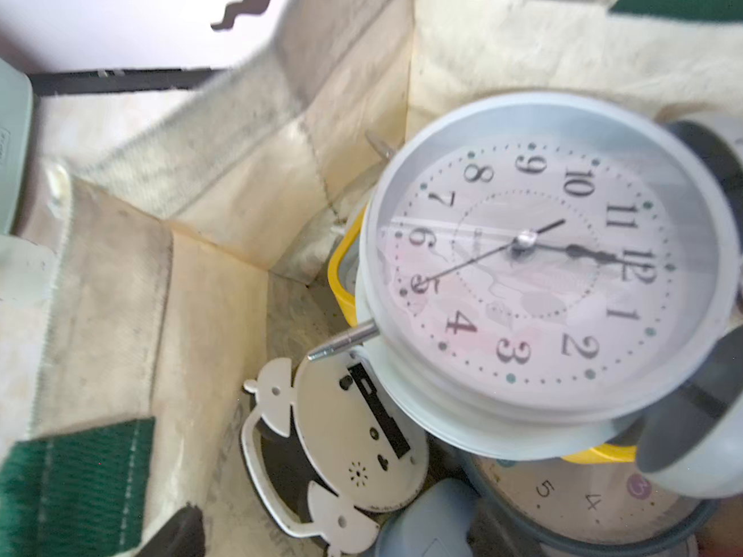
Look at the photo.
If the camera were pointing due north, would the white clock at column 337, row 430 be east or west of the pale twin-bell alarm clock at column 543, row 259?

west

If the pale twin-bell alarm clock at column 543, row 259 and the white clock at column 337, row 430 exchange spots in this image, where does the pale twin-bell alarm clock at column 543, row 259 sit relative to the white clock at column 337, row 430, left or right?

left

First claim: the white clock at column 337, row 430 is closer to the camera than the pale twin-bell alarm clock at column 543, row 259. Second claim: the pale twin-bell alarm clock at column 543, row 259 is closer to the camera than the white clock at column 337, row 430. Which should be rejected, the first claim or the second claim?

the first claim

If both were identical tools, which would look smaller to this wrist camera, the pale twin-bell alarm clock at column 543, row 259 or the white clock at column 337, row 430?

the white clock

